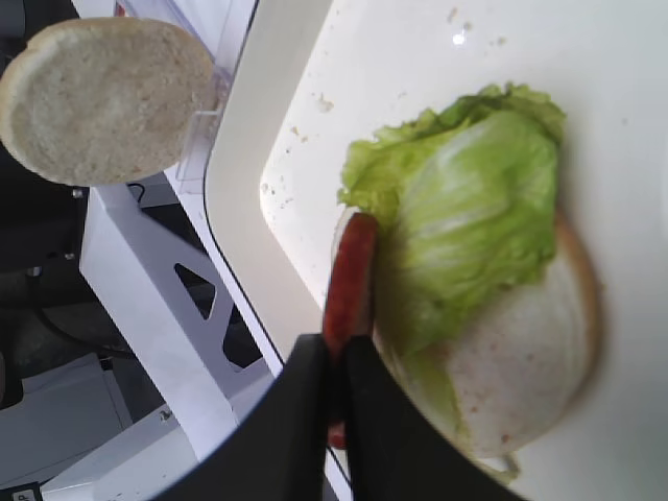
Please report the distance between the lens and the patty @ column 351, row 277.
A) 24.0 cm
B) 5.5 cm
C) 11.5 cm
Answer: C) 11.5 cm
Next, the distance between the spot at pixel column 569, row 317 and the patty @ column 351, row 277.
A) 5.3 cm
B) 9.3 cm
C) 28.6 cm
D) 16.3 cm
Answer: A) 5.3 cm
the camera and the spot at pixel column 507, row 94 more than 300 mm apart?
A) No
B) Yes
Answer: A) No
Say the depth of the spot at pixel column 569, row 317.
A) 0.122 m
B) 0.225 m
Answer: A) 0.122 m
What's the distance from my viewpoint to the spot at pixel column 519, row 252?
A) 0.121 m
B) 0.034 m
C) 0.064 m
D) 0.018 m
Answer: A) 0.121 m
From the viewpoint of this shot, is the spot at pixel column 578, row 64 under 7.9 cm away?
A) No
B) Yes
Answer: A) No
